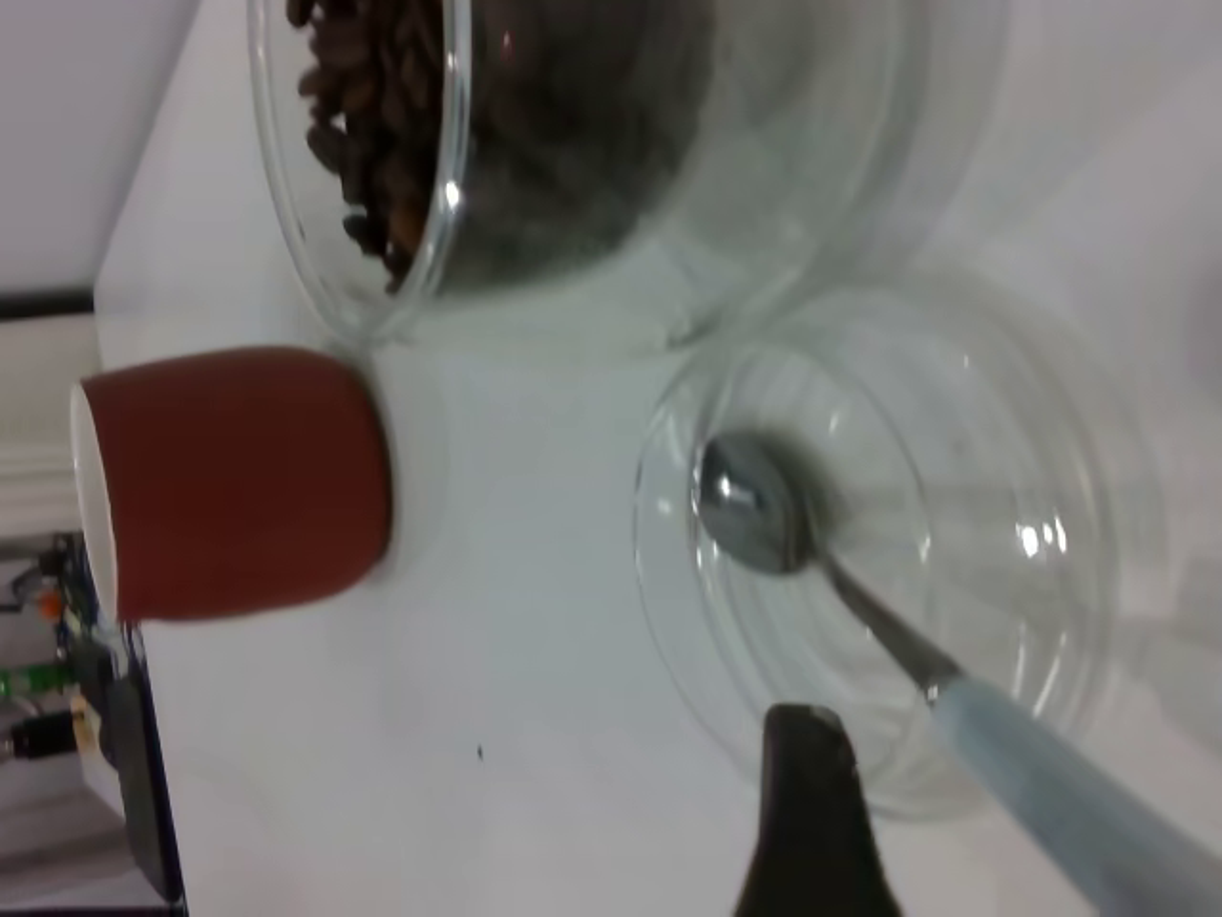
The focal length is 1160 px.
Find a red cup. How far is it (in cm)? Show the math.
Position in the image: (235, 469)
Opposite edges: (216, 354), (252, 610)
Span in the image = sqrt((252 - 216)^2 + (610 - 354)^2) = 259 px
True span: about 8.5 cm
Distance = focal length * true span / span in the image = 1160 * 8.5 / 259 = 38.1 cm
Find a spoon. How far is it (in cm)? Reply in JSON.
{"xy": [760, 505], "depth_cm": 20.9}
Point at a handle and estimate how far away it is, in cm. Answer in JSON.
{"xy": [995, 746], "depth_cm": 12.8}
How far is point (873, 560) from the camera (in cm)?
19.5
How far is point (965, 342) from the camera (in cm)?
17.2
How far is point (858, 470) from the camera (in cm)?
19.5
